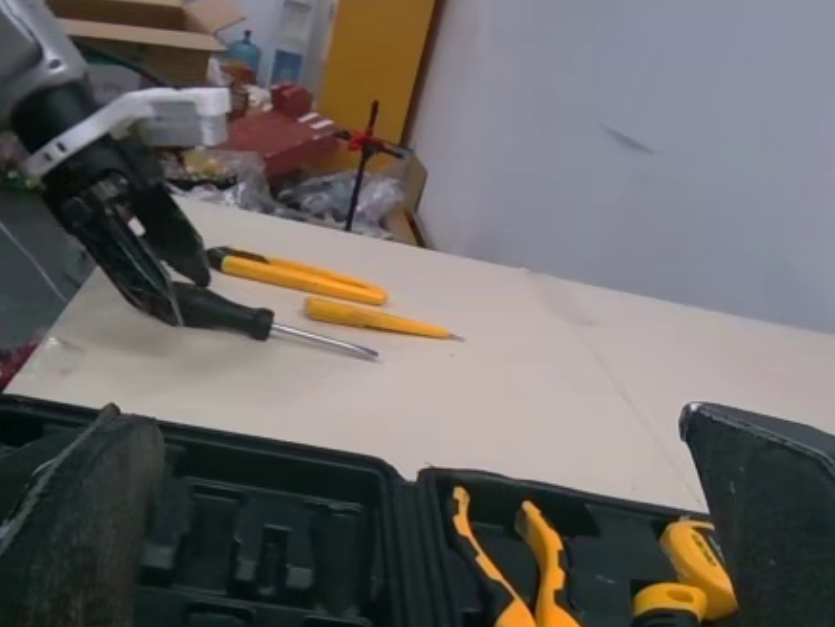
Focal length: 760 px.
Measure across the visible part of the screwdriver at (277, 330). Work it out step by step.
Real size ≈ 13.5 cm
Edge pixels: (179, 302), (375, 359)
Apparent size = √((375 − 179)² + (359 − 302)²) = 204 px
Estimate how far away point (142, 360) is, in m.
0.42
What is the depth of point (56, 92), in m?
0.39
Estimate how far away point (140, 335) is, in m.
0.44
